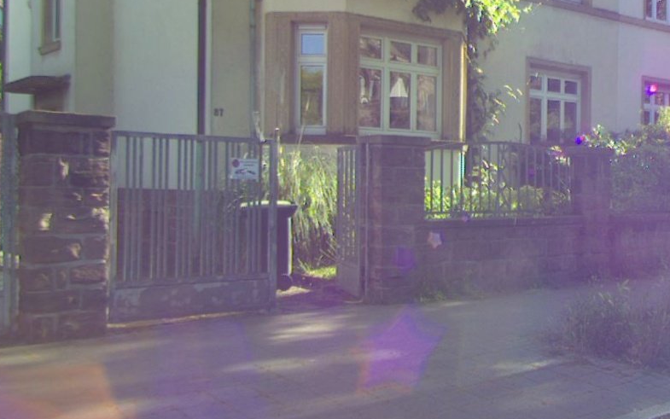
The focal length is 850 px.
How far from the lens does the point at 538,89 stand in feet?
58.2

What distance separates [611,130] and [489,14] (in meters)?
5.60

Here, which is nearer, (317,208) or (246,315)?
(246,315)

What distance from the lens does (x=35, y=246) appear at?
24.5ft

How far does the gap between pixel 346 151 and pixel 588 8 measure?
10500 millimetres

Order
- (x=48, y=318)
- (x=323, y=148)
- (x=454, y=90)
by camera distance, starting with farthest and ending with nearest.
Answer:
(x=454, y=90)
(x=323, y=148)
(x=48, y=318)

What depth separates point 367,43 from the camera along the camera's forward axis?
1650 centimetres

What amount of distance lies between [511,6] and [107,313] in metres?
10.8

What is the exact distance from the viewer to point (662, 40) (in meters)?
19.8

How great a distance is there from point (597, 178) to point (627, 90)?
891cm

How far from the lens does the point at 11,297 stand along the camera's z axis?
7.58 metres

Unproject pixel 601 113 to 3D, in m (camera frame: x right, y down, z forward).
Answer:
(6.07, -2.10, 18.63)

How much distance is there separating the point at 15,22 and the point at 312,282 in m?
15.2

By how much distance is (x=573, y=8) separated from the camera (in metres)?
18.0

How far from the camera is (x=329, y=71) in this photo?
532 inches

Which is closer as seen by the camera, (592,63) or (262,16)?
(262,16)

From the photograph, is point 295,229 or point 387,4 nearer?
point 295,229

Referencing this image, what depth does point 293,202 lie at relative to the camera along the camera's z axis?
11.9m

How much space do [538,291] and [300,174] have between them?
427 cm

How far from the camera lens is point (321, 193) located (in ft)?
41.6

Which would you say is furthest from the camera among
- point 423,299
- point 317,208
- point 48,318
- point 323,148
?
point 323,148

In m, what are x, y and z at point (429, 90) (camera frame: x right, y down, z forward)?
(1.84, -2.20, 16.19)

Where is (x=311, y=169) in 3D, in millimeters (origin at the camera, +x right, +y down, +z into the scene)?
(-315, -576, 12699)
